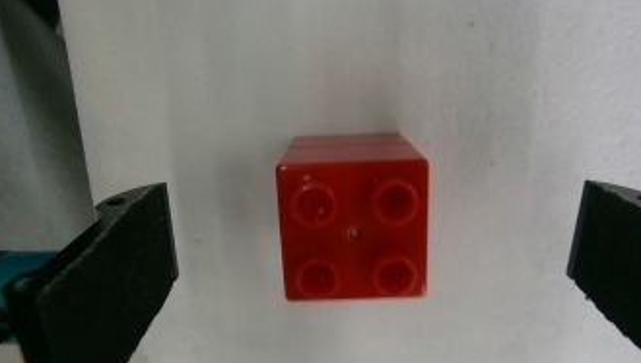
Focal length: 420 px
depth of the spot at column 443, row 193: 0.13 meters
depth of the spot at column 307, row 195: 0.08 meters
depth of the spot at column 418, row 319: 0.14 meters
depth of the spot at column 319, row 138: 0.12 meters
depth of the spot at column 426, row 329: 0.14 meters
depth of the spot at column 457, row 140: 0.12 meters
